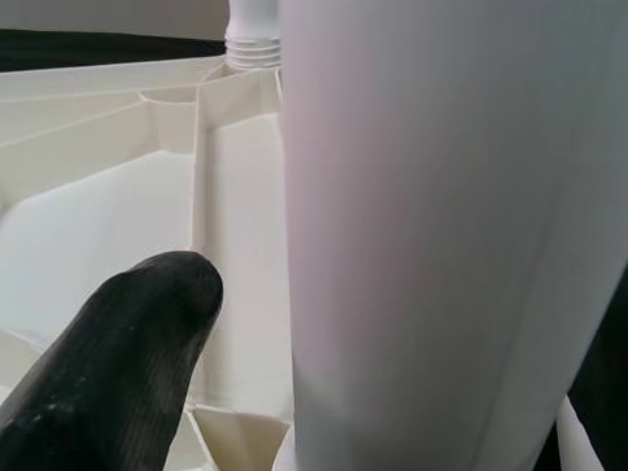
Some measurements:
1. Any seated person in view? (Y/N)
N
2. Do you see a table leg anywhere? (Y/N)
Y
